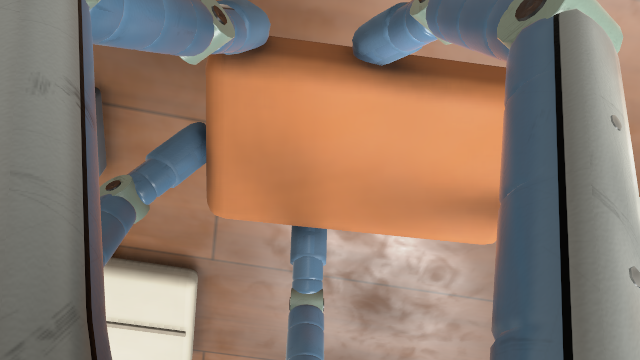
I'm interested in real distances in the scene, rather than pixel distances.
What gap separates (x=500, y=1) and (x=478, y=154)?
8.3 cm

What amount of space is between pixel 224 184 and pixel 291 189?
0.024 meters

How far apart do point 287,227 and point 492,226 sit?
238mm

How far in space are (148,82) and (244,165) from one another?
0.636ft

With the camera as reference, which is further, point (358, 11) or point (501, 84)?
point (358, 11)

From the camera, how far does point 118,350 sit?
46.6cm

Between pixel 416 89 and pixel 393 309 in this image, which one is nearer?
pixel 416 89

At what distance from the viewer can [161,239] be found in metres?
0.408

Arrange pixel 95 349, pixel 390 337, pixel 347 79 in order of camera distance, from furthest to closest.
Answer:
pixel 390 337, pixel 347 79, pixel 95 349

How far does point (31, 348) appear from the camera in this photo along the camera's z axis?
0.129ft

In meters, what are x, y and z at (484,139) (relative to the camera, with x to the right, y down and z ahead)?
(0.055, -0.014, 0.158)

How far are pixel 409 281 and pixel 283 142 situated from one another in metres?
0.312

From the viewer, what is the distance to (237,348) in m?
0.498

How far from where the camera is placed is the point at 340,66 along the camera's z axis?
14.8 centimetres

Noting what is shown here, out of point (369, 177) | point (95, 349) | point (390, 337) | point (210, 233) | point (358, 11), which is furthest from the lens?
point (390, 337)

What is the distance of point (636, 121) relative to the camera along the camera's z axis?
0.337m

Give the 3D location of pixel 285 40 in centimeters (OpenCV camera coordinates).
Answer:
(-1.2, -4.7, 15.7)

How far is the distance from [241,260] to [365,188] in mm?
275

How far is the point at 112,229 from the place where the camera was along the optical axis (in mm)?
141

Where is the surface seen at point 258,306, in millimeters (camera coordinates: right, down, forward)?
(-60, 124, 459)

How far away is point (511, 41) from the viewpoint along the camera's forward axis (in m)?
0.075

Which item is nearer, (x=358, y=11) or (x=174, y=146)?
(x=174, y=146)

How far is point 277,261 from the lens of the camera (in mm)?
422
